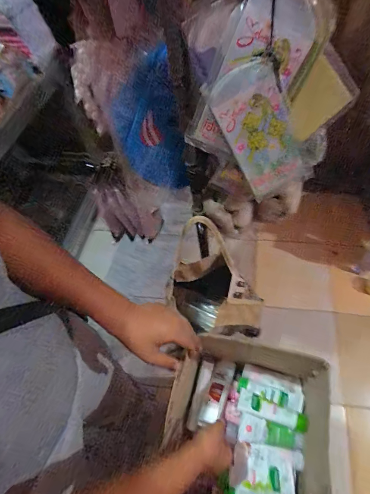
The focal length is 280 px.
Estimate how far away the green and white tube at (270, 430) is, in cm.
64.5
